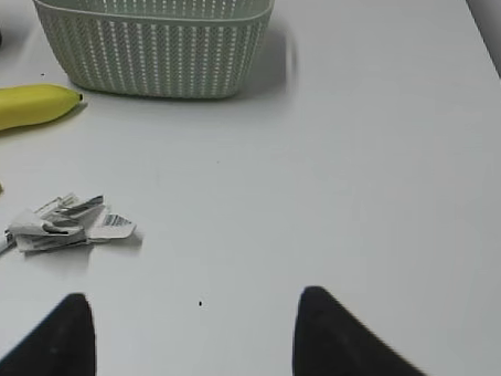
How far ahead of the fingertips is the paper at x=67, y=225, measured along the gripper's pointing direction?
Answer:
Around 26.9 centimetres to go.
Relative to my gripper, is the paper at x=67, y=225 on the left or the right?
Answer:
Left, judging by the image.
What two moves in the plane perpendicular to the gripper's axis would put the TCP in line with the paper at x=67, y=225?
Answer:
The gripper should go 9.2 centimetres left and 9.8 centimetres down.
